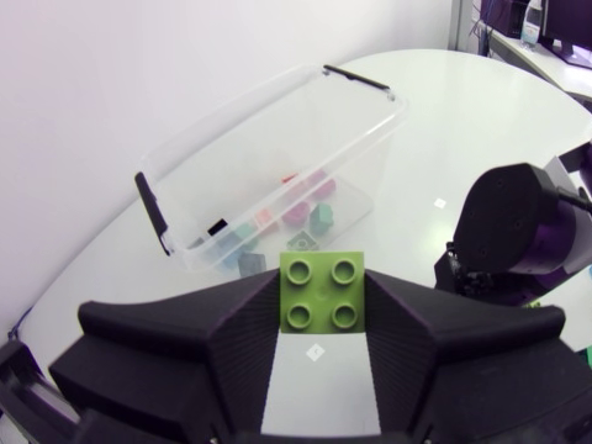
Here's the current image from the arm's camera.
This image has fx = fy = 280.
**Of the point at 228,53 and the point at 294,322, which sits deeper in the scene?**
The point at 228,53.

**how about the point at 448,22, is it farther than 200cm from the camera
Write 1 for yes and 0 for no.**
0

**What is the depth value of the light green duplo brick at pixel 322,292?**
10.0cm.

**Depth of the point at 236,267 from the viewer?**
26.3cm.

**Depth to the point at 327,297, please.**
10.0cm.

